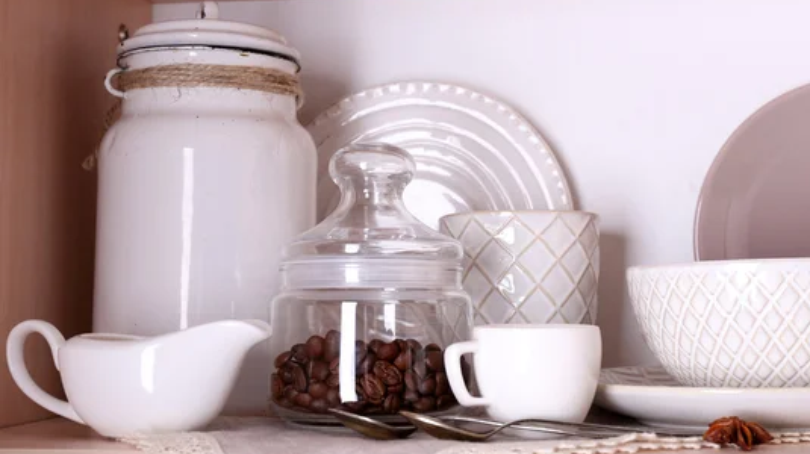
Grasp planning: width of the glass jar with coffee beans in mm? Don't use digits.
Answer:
One hundred fifteen millimetres
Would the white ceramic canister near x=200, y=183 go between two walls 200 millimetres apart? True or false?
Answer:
True
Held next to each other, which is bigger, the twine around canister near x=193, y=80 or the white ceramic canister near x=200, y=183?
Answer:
The white ceramic canister
